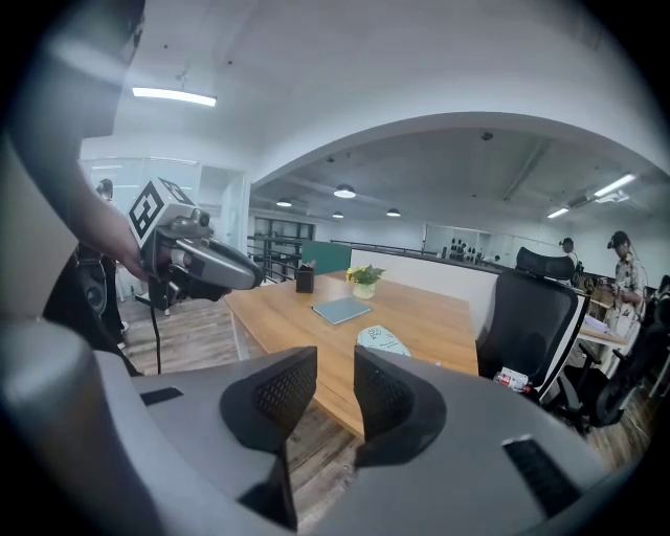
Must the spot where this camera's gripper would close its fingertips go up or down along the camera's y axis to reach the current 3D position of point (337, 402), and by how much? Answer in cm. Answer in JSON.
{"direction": "down", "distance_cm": 20.6}

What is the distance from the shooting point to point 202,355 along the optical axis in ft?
3.50

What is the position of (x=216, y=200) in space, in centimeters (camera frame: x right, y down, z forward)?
(-291.1, -167.0, 313.5)

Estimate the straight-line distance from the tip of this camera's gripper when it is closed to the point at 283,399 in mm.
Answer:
46

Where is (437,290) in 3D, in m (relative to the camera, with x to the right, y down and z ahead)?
(0.682, 0.145, 0.954)

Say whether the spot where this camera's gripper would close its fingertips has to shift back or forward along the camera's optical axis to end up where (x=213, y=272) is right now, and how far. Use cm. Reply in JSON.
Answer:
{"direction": "forward", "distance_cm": 4.4}

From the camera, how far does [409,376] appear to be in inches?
2.49

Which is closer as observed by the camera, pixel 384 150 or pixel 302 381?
pixel 302 381

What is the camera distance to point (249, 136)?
2.38 metres

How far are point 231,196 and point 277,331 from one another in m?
3.94

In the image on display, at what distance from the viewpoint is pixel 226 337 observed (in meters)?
1.39

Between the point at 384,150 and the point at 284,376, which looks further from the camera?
the point at 384,150

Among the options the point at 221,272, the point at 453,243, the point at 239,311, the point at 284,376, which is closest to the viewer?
the point at 284,376

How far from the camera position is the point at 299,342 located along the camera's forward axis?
42.6 cm

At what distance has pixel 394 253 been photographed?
44.86 inches

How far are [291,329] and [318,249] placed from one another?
49.22 inches

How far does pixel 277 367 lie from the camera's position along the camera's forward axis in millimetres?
78

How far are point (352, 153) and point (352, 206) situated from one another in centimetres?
259.4

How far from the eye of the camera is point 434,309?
70.6 cm

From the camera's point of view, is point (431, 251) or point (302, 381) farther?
point (431, 251)

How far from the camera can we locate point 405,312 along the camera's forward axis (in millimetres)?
665

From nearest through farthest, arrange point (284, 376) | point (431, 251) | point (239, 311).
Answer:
1. point (284, 376)
2. point (239, 311)
3. point (431, 251)

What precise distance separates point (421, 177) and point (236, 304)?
506.5cm

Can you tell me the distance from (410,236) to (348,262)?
16.196ft

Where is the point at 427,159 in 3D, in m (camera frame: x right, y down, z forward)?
(2.152, -2.565, 2.963)

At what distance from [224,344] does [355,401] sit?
1602mm

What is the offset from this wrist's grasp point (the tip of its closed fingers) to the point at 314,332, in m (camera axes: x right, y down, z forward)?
(-0.061, 0.151, 0.378)
